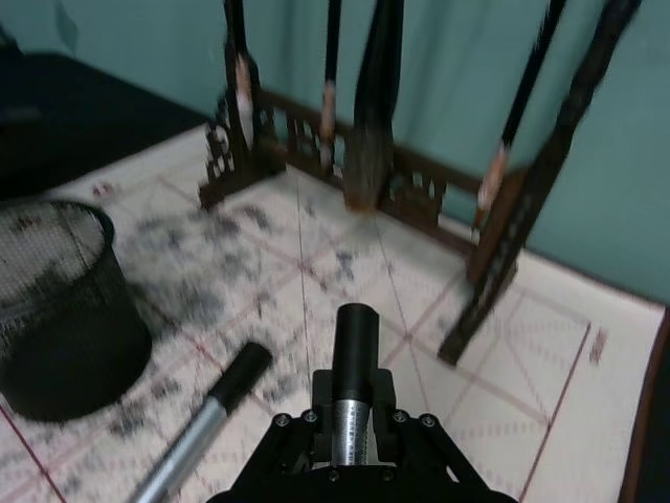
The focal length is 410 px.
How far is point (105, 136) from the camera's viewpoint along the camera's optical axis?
47.8 centimetres

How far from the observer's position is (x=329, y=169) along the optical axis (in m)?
0.320

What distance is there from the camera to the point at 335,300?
1.015 feet

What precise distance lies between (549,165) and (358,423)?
0.530ft

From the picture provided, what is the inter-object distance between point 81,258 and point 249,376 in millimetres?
130

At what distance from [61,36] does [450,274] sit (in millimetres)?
731

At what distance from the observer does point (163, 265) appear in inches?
12.83

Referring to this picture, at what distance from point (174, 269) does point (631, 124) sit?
13.74 inches

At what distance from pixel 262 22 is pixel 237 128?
0.147 meters

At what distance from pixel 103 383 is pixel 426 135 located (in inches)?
12.57

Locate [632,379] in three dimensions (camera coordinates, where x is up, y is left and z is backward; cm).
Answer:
(-8.5, -19.8, -26.9)

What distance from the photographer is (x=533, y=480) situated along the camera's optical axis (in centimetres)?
22.0

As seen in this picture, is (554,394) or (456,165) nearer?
(554,394)

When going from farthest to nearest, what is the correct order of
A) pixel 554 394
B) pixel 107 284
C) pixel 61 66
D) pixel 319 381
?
pixel 61 66
pixel 554 394
pixel 107 284
pixel 319 381

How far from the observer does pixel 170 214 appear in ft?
1.231

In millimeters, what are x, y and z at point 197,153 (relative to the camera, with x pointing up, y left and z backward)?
(109, 150, -457)

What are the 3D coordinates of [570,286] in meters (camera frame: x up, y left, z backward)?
(-0.028, -0.193, -0.332)

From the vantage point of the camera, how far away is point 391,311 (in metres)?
0.304

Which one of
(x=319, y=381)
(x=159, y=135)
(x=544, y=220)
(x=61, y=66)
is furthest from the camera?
(x=61, y=66)

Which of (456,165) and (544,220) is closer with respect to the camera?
(544,220)

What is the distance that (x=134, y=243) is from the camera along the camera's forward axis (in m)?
0.343

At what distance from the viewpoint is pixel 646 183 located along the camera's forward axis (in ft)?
0.968

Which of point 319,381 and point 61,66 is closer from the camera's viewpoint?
point 319,381
